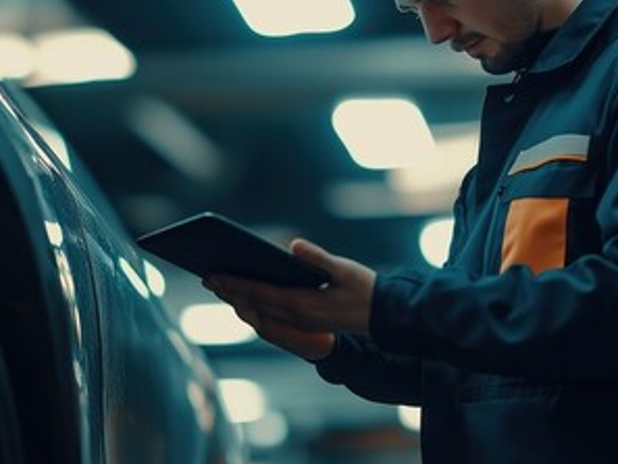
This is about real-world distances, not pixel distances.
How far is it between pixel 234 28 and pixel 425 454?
7.42 meters

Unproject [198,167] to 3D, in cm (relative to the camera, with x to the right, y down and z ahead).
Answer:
(-77, -45, 1279)

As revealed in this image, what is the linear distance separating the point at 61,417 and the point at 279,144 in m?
11.3

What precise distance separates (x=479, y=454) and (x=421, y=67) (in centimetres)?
838

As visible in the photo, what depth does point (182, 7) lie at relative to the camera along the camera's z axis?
8560 mm

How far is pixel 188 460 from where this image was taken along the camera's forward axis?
2.17 meters

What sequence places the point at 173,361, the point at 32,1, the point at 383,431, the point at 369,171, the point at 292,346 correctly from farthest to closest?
the point at 383,431 > the point at 369,171 > the point at 32,1 > the point at 173,361 > the point at 292,346

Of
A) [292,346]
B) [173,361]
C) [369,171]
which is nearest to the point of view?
[292,346]

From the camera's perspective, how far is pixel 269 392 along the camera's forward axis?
893 inches

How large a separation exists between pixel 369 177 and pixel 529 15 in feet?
38.8

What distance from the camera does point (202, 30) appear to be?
901cm

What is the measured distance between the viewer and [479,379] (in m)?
1.62

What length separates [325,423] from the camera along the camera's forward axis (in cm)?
2278

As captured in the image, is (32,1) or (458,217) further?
(32,1)

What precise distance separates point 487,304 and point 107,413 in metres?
0.39

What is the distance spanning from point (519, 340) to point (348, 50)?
8332mm

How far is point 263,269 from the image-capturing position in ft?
5.18

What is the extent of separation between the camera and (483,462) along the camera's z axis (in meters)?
1.58

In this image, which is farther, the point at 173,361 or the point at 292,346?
the point at 173,361

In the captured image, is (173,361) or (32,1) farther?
(32,1)

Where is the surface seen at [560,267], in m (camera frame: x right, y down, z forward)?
(0.21, 0.03, 1.55)

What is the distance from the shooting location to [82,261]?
164 cm

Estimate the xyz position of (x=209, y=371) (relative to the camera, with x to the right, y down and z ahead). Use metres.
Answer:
(-0.14, 0.20, 2.63)
